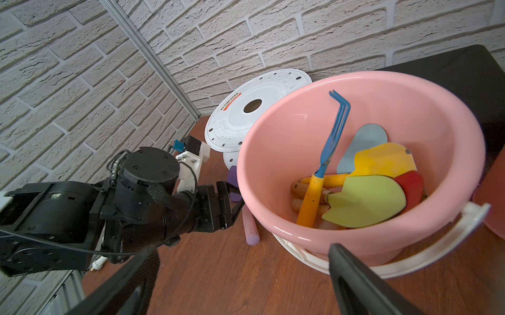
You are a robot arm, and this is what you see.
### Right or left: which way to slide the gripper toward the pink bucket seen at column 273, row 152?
right

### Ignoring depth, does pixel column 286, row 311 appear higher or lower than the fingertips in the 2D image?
lower

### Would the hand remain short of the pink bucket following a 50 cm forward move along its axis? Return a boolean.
false

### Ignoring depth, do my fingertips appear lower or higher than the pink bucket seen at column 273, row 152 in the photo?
lower

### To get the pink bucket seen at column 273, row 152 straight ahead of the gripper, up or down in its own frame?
down

